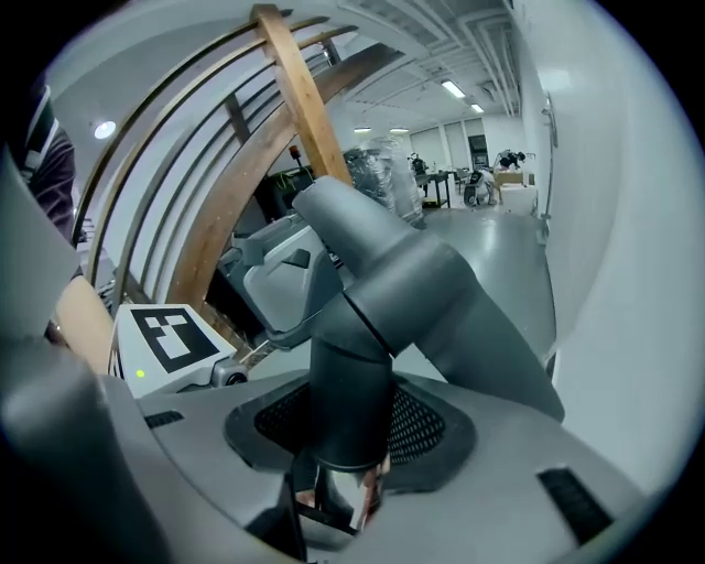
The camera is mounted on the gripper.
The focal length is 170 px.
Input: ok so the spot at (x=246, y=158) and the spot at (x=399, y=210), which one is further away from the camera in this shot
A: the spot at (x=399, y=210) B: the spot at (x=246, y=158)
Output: A
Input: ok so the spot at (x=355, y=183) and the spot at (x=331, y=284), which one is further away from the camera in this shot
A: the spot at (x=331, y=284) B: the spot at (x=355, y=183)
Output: B
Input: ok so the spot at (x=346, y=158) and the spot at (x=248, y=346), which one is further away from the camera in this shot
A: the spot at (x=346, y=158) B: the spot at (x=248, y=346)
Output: A
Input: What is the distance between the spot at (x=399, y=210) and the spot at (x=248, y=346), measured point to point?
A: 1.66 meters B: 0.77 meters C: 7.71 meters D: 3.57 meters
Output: A
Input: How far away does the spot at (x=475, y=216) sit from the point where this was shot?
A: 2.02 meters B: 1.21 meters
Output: A
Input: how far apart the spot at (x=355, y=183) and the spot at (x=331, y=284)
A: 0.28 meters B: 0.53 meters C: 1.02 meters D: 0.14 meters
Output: C
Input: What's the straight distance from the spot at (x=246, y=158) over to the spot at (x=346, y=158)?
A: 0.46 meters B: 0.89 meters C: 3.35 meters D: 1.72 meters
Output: B
